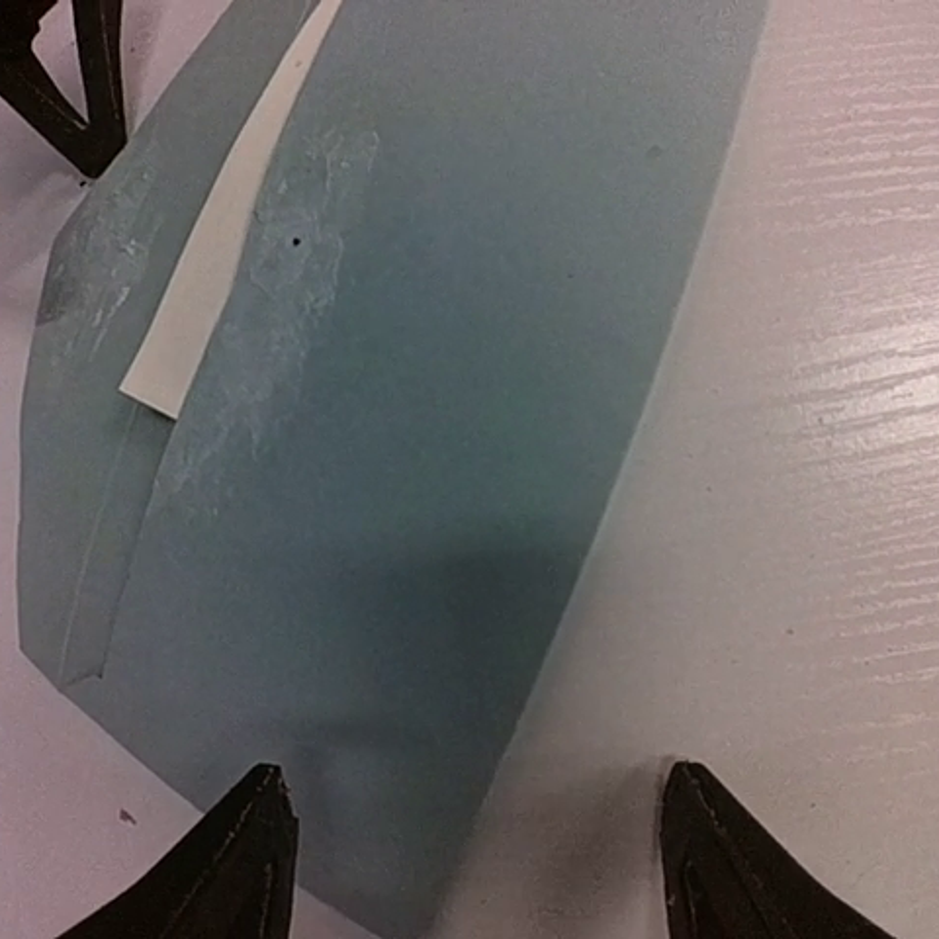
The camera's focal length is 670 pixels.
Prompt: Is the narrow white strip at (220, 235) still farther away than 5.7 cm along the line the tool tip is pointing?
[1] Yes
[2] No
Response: 1

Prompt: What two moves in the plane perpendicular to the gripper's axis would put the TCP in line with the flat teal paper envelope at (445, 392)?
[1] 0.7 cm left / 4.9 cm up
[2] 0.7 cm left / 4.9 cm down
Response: 1

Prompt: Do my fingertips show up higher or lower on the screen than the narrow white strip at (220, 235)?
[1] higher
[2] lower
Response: 2

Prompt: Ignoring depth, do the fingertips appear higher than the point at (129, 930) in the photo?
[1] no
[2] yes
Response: 2

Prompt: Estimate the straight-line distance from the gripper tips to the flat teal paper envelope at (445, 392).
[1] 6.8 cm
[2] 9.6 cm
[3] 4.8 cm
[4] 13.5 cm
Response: 1

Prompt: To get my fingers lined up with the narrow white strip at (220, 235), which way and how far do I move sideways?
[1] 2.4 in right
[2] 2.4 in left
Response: 2

